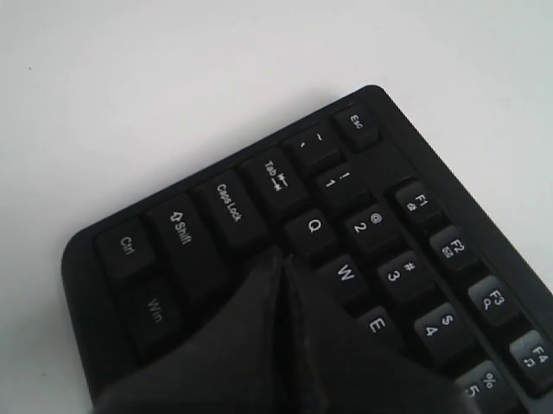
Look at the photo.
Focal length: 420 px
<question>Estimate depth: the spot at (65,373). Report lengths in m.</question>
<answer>It's about 0.148 m away.</answer>
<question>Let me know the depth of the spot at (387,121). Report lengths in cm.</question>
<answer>16.5 cm, roughly.</answer>
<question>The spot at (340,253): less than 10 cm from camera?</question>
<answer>nope</answer>
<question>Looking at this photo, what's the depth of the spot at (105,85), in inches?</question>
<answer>That's 7.8 in.</answer>
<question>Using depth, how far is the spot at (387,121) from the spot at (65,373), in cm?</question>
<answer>It's about 14.7 cm.</answer>
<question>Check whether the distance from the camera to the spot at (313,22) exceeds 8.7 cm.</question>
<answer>yep</answer>
